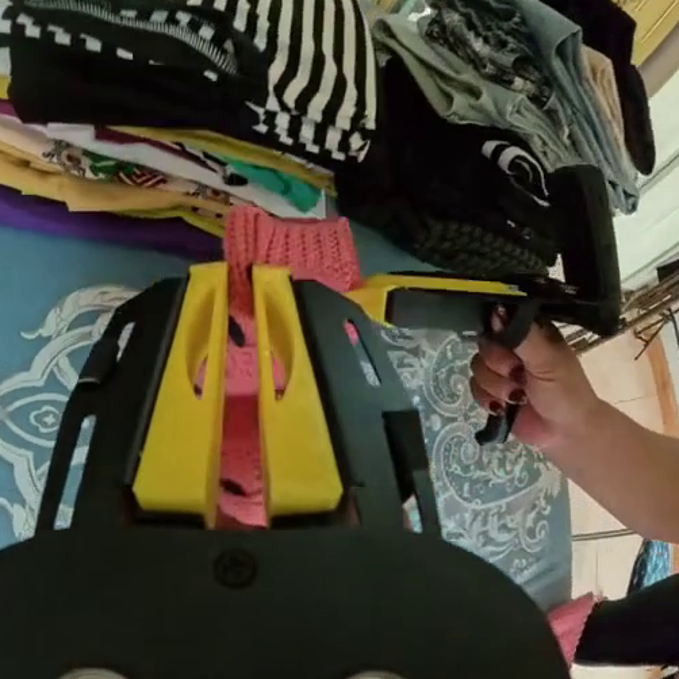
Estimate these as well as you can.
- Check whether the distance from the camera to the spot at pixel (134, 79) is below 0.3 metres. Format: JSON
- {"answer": true}
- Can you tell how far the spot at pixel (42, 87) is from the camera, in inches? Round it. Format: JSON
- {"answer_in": 6}
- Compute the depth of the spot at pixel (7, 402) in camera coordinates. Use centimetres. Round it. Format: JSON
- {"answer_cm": 22}
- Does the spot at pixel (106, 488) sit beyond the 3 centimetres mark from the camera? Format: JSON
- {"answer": true}
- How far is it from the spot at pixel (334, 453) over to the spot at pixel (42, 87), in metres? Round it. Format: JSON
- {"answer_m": 0.27}
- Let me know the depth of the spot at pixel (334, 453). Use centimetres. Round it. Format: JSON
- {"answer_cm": 8}
